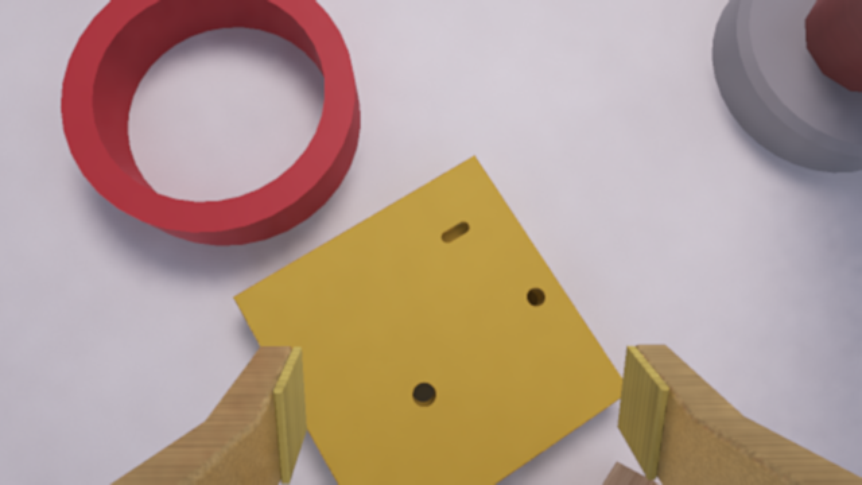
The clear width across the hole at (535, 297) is 0.6 centimeters.
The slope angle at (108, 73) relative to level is 90 degrees.
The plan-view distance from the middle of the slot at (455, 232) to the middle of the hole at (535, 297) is 3.4 centimeters.
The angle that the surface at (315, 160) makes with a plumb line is 90 degrees.
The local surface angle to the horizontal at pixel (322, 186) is 89 degrees.
